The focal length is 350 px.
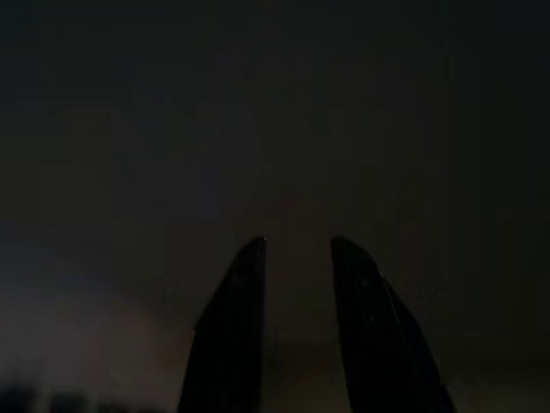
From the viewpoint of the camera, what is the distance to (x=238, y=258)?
97 mm
